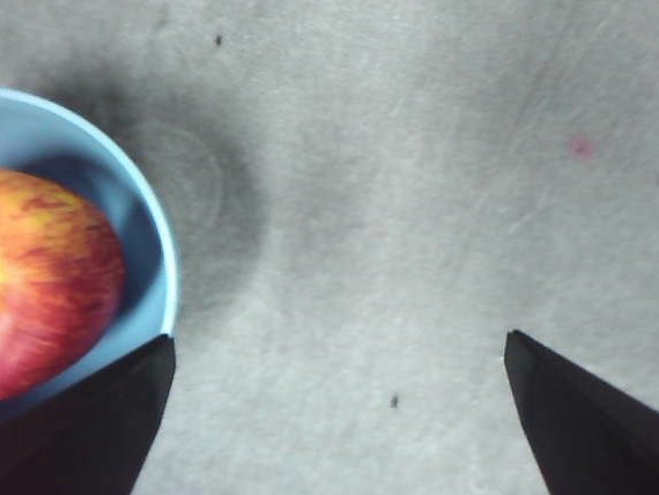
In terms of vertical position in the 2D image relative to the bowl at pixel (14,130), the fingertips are further down.
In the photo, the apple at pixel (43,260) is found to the left of the gripper.
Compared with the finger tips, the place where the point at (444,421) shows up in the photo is lower.
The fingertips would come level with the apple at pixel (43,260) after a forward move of 3.0 centimeters.
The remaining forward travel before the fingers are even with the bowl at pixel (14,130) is 6.9 centimeters.
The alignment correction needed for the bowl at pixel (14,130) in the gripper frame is 10.9 centimeters left and 3.8 centimeters up.
